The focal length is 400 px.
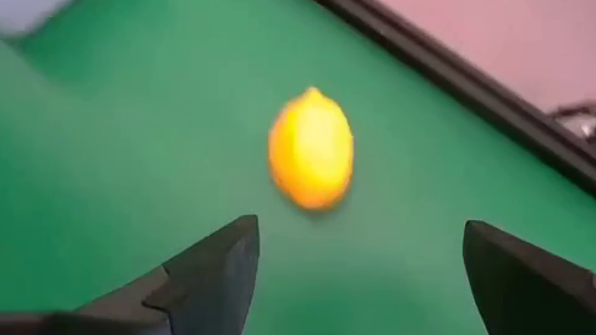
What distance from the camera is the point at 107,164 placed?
279 millimetres

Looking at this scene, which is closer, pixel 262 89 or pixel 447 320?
pixel 447 320

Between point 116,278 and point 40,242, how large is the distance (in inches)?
2.25

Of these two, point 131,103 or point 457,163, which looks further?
point 131,103

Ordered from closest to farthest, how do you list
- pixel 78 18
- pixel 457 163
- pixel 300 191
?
pixel 300 191 → pixel 457 163 → pixel 78 18

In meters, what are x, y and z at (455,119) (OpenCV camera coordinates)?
(0.109, -0.033, 0.266)

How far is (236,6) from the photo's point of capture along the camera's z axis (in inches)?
11.92

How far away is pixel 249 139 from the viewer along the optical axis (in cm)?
27.5

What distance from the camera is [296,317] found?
0.243 metres

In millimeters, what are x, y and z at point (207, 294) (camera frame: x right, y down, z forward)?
(-16, 22, 71)

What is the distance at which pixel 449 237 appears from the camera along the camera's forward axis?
0.246 m

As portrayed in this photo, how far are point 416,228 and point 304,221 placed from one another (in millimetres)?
72

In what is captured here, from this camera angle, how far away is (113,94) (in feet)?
0.959

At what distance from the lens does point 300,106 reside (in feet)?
0.758

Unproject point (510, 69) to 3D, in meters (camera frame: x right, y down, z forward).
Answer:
(0.154, -0.072, 0.276)

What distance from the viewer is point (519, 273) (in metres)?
0.077

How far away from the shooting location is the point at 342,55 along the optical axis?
28.5cm

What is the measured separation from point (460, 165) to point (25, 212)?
290 mm

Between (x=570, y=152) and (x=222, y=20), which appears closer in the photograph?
(x=570, y=152)

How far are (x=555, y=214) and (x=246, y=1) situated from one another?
264mm

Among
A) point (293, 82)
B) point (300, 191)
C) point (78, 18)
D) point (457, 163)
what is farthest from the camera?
point (78, 18)

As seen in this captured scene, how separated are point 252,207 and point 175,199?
5.1cm

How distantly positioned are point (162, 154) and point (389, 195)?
0.510ft
